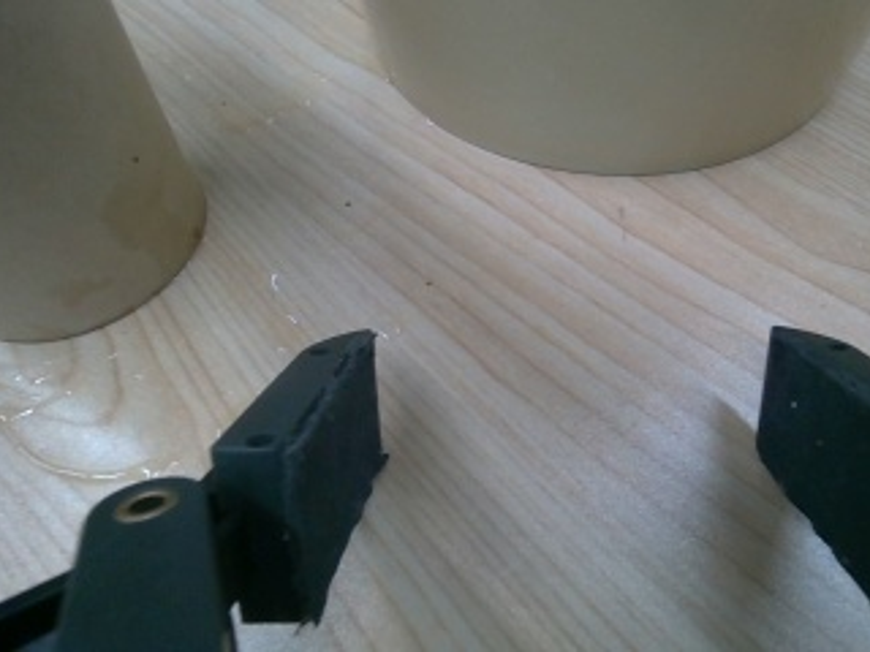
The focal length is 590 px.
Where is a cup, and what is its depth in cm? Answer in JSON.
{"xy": [613, 88], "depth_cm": 11.6}
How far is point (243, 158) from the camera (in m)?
0.142
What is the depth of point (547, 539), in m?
0.097
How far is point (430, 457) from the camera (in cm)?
10.5
